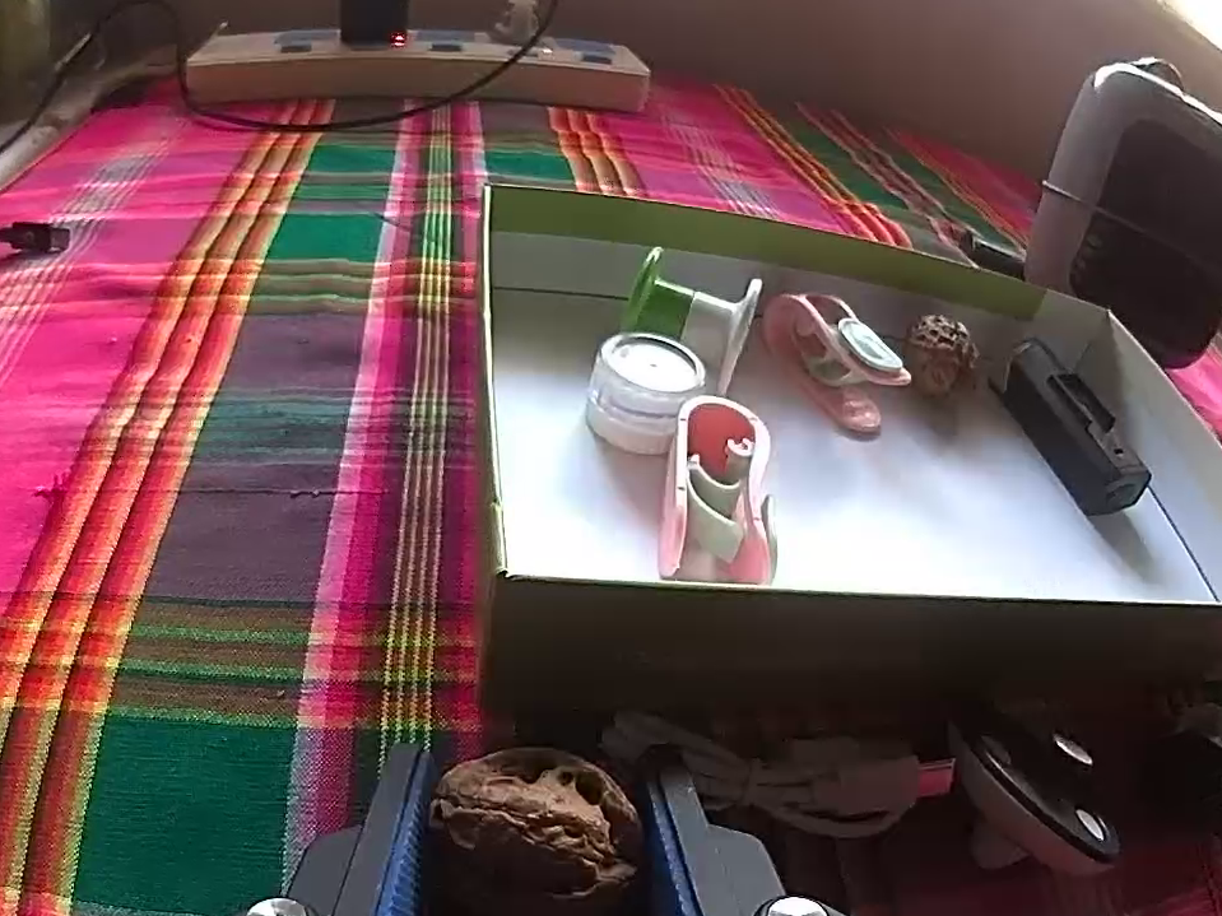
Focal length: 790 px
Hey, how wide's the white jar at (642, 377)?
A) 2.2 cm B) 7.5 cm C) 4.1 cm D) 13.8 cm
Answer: A) 2.2 cm
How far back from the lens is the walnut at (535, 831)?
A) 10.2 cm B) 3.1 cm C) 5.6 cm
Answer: A) 10.2 cm
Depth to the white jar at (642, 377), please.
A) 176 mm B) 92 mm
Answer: A) 176 mm
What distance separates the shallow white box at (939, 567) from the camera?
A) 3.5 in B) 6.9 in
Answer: B) 6.9 in
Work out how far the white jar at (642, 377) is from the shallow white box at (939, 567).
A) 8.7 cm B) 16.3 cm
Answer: A) 8.7 cm
